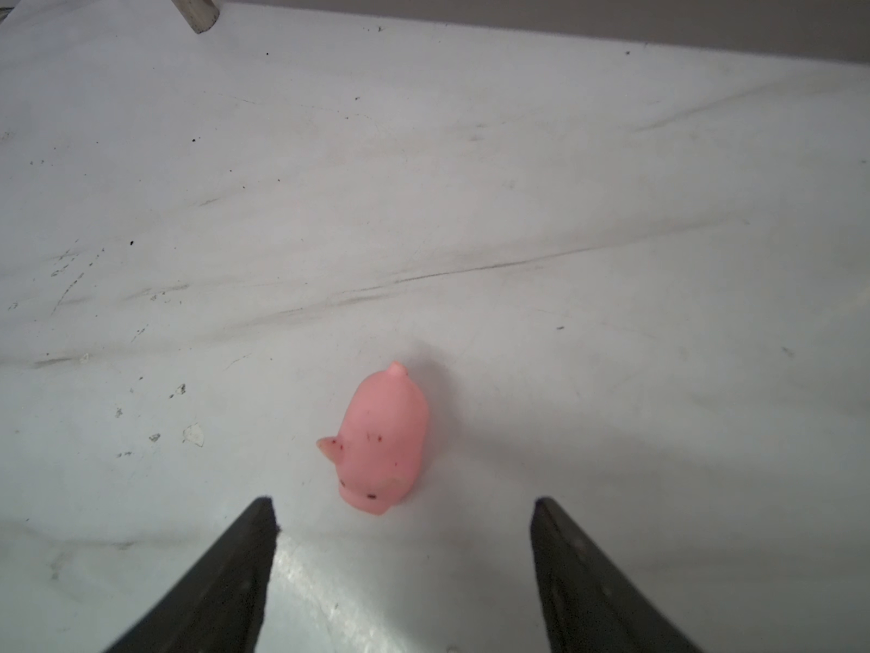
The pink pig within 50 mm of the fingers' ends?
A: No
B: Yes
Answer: B
